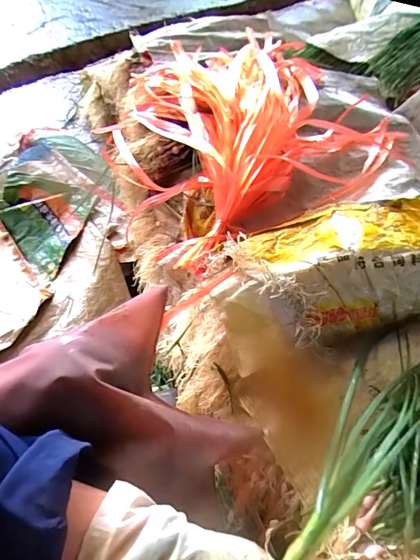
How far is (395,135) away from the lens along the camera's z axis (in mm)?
877

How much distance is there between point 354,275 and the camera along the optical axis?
0.502 m

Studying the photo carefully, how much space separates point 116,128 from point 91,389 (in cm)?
73.0

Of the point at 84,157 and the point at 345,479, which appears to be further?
the point at 84,157

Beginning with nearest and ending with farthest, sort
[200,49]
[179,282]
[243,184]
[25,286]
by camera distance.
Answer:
[243,184], [179,282], [25,286], [200,49]

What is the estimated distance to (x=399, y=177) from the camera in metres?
0.763

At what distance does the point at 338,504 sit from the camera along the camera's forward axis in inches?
13.09

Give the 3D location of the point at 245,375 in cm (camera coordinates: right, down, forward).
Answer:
(5.1, 13.4, 51.9)

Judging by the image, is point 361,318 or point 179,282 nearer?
point 361,318

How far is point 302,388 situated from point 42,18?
6.989 feet

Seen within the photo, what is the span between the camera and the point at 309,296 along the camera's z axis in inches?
19.48

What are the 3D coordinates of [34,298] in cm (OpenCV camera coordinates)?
(-40.8, 4.3, 85.9)

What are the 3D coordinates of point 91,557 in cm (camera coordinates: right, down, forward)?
(-8.3, 19.4, 25.8)

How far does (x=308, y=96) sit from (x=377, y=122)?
0.193 m

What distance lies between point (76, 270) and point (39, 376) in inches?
24.14

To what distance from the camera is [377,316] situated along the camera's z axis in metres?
0.527

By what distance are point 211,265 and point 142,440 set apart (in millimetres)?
326

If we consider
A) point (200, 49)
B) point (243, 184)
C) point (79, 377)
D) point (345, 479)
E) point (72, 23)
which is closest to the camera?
point (79, 377)

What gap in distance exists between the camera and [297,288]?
1.616 feet

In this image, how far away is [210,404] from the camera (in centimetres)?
56.6

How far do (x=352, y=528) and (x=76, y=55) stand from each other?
6.864 ft

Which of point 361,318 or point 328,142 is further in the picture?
point 328,142

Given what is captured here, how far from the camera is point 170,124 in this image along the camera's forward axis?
763 millimetres
